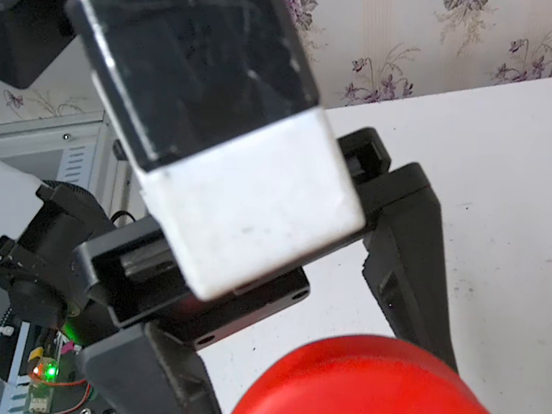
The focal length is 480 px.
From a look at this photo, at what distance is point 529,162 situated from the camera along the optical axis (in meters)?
0.555

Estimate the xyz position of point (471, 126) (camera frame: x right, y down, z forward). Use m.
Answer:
(0.257, -0.097, 0.607)

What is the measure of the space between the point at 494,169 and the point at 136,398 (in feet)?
1.680

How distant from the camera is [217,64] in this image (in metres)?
0.082

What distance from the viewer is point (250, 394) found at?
8.9 cm

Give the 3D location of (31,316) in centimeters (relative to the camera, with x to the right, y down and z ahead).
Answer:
(-18.7, 8.4, 41.8)

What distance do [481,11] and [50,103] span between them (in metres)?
0.581

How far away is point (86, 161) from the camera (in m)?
0.668

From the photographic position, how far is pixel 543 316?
1.412ft

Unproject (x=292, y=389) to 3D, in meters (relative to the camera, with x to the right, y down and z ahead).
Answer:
(0.003, 0.030, 0.082)

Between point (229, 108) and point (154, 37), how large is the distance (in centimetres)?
1.4

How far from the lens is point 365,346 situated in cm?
8.6

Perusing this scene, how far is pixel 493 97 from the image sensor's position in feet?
2.090

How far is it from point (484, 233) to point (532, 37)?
1.082 feet

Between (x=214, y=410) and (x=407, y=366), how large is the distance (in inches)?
4.13

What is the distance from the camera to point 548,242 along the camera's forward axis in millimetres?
481

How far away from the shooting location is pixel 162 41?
0.082 m

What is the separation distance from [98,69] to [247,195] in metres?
0.028
